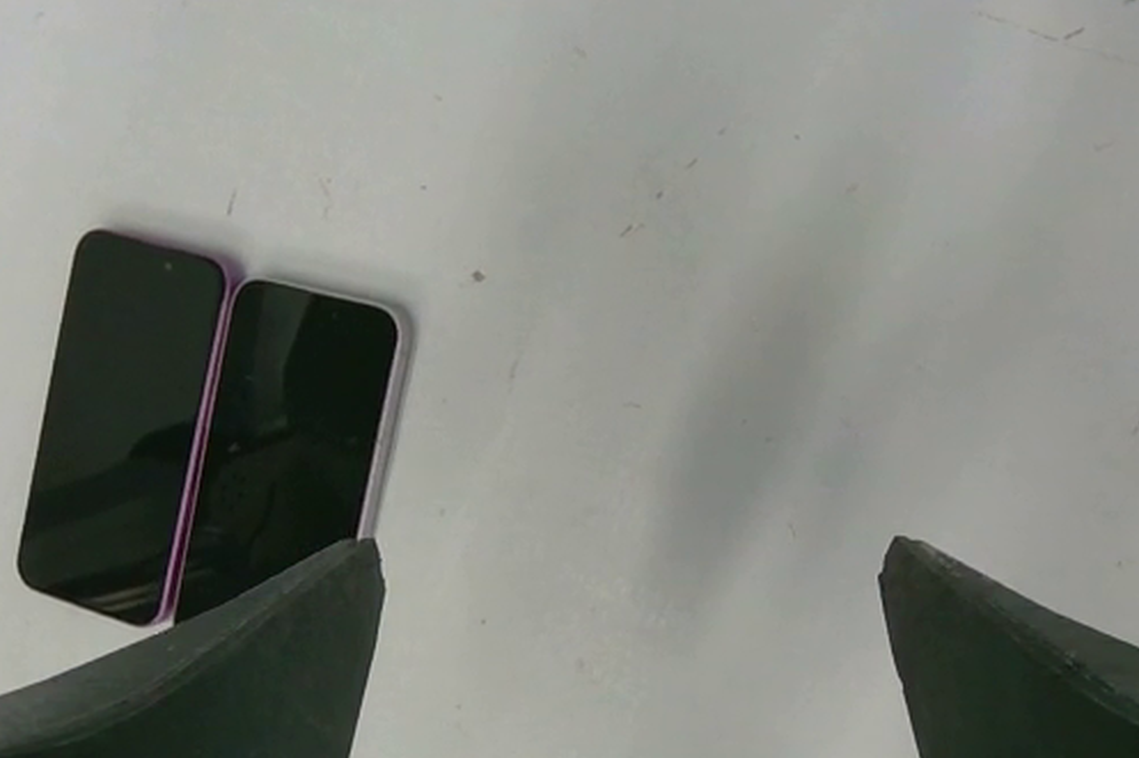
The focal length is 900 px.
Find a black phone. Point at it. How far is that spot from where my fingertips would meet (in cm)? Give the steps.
Where the fingertips would meet: pixel (628, 559), depth ≈ 14.9 cm
Black phone: pixel (145, 303), depth ≈ 34.2 cm
Ahead = object depth - fingertip depth = 34.2 - 14.9 = 19.3 cm
Right of the fingertips ≈ -18.7 cm
Down from the fingertips ≈ -7.6 cm
Distance = sqrt(ahead^2 + right^2 + down^2) = sqrt(19.3^2 + (-18.7)^2 + (-7.6)^2) = 27.9 cm
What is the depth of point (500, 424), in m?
0.32
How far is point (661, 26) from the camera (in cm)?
31.0
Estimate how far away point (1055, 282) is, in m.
0.29
